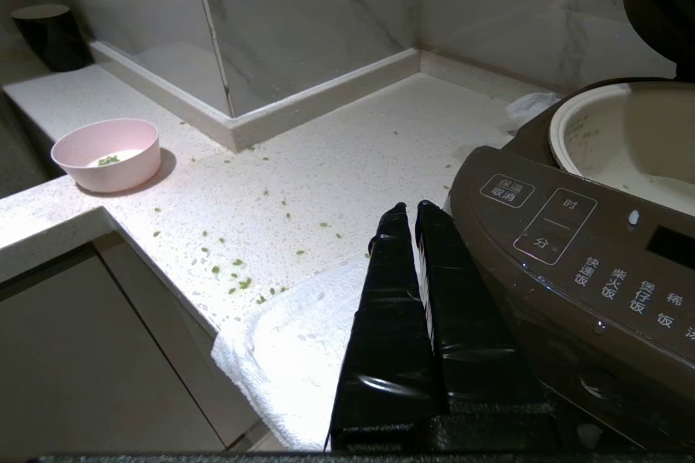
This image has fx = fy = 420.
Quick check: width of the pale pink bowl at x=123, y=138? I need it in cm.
12.0 centimetres
